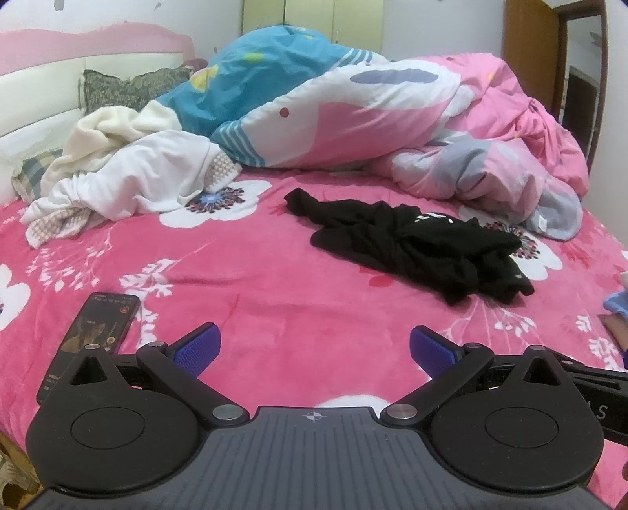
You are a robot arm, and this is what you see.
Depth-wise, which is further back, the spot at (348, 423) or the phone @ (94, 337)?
the phone @ (94, 337)
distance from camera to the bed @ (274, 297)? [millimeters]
317 mm
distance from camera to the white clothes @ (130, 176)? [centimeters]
44.0 cm
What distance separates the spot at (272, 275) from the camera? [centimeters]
34.9 cm
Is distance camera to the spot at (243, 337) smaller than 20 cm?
nope
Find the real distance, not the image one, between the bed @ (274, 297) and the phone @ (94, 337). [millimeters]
204 mm
